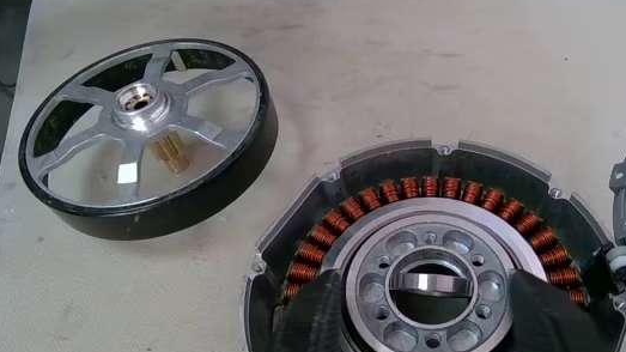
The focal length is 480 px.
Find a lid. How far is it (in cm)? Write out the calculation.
Location: (146, 144)
Opposite edges: (30, 188), (268, 93)
Span in the image = √((268 − 30)² + (188 − 93)²) = 256 px
Actual span ≈ 8.5 cm
Depth = focal length × actual span / span in the image = 480 × 8.5 / 256 = 15.9 cm
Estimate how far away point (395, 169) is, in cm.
13.9
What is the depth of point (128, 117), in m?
0.159
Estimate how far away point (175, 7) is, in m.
0.250
